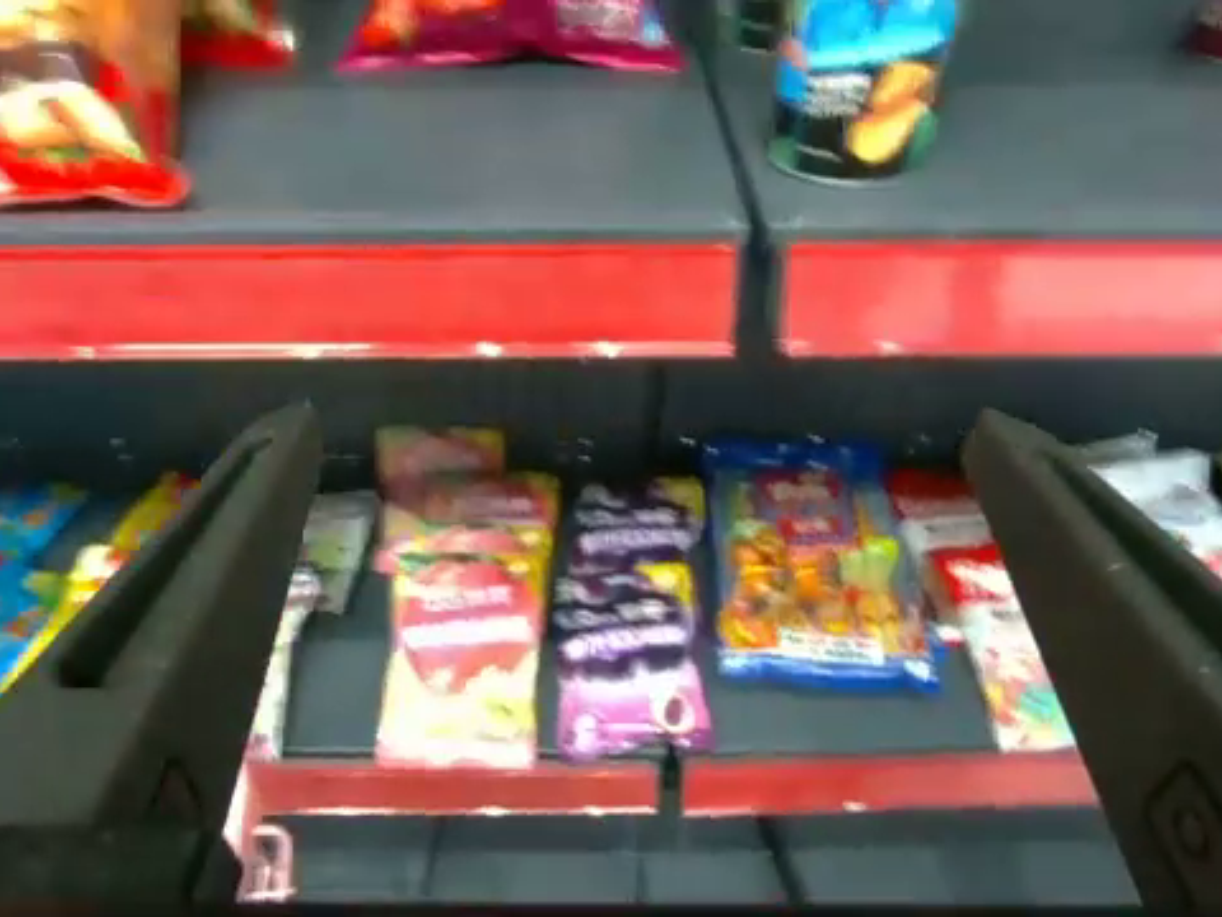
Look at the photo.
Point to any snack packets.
[635, 612]
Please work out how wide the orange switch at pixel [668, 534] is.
Not in view
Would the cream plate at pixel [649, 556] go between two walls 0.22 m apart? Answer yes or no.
Not in view
